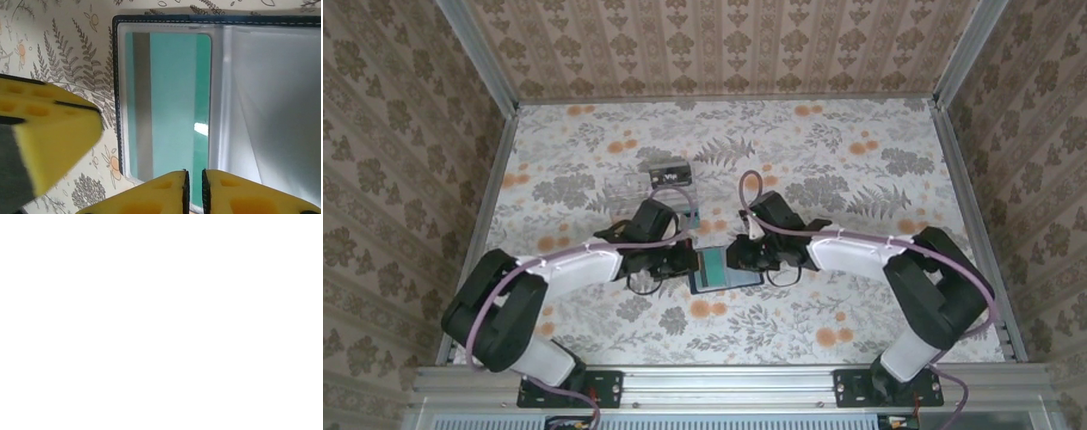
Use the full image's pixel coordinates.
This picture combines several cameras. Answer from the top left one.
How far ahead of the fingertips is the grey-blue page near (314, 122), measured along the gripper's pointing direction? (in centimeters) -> 1.1cm.
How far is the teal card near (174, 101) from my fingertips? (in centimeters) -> 4.9cm.
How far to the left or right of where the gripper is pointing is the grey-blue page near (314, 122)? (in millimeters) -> Right 43mm.
